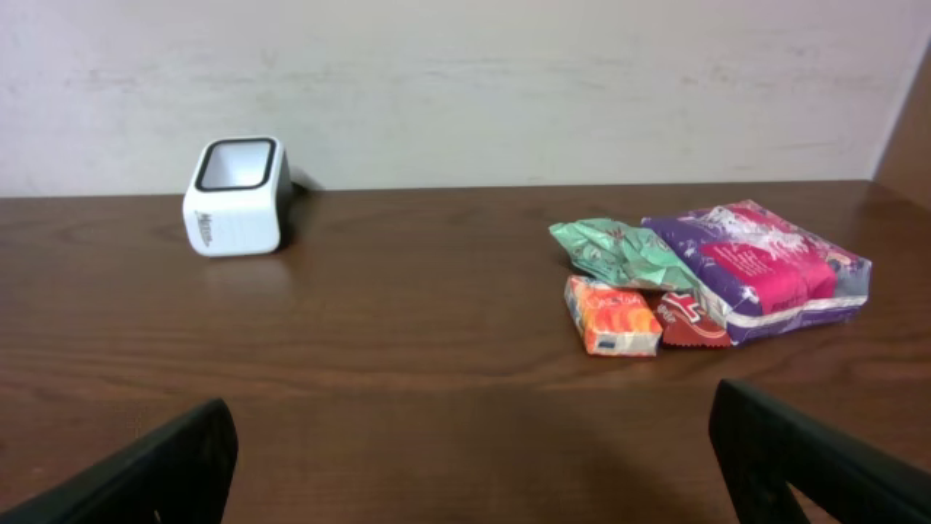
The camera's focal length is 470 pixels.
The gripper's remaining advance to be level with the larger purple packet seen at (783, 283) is 0.226 meters.
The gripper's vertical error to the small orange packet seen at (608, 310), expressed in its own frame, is 0.106 meters down.
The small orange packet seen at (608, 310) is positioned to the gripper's right.
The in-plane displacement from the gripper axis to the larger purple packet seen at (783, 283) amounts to 0.228 meters right and 0.082 meters down.
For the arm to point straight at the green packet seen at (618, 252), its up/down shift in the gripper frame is 0.081 meters down.
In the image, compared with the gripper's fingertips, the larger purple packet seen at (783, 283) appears higher.
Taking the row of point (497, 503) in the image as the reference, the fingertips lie above it.
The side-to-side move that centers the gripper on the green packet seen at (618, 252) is 0.125 meters right.
